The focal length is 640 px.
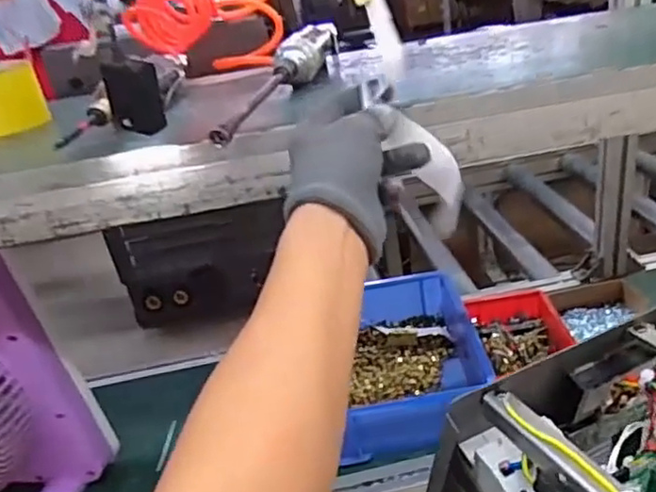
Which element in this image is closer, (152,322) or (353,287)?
(353,287)

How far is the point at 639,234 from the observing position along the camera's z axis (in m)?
1.556

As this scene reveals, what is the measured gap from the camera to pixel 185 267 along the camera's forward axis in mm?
1089

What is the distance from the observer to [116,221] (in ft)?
1.874

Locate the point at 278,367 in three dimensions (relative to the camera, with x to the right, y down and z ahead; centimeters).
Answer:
(-2.2, 5.7, 30.0)

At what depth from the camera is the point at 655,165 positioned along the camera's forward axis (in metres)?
1.401

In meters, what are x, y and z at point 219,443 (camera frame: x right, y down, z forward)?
(-0.046, 0.085, 0.272)

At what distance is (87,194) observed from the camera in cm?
55.9

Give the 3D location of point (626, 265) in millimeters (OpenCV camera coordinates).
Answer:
(484, 31, 1007)

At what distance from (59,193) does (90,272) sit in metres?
0.737

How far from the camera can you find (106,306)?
1280 mm

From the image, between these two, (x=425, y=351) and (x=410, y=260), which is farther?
(x=410, y=260)

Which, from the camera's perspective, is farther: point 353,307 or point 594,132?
point 594,132

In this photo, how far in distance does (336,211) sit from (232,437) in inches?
5.84

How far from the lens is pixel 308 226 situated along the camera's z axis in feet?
1.200

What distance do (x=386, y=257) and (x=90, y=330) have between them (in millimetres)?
773

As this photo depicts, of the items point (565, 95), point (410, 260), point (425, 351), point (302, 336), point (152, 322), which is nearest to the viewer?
point (302, 336)

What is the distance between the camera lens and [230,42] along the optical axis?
3.388 feet

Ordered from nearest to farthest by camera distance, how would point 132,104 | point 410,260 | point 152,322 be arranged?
1. point 132,104
2. point 152,322
3. point 410,260

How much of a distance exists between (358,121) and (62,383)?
489mm

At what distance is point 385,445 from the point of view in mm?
737

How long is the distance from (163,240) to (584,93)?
706 mm

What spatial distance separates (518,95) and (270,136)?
8.54 inches
